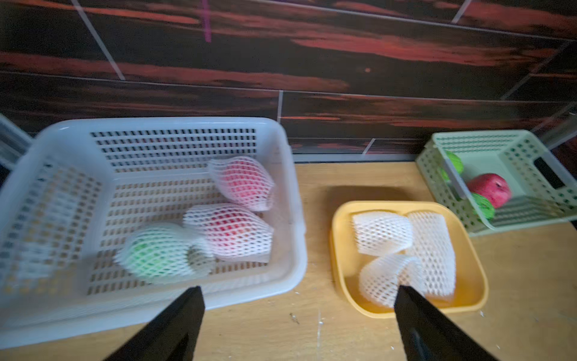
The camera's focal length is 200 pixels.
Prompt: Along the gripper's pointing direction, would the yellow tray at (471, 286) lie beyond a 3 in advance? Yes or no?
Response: Yes.

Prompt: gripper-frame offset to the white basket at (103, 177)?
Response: Left by 13.1 in, down by 2.4 in, forward by 9.9 in.

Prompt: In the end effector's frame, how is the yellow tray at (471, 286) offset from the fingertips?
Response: Right by 11.0 in, down by 7.6 in, forward by 6.0 in.

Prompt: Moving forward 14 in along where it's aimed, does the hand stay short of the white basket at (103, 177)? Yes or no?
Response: No.

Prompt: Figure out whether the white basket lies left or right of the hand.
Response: Left.

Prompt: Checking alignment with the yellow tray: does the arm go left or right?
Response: Right.

